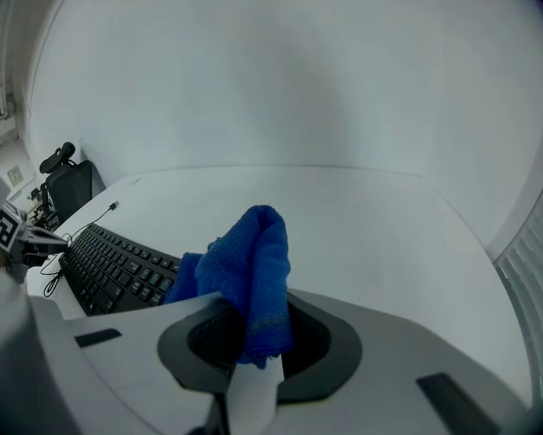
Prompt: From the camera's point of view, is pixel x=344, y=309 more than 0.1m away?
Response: nope

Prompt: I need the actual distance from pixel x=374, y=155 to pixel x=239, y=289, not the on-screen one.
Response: 0.419m

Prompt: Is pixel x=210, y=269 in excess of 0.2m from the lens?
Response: nope

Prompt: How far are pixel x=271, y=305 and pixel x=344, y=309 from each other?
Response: 0.039m

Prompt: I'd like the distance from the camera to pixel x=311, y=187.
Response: 0.303m

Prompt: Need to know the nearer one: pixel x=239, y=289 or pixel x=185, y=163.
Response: pixel x=239, y=289

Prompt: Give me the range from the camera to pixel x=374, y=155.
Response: 0.330m

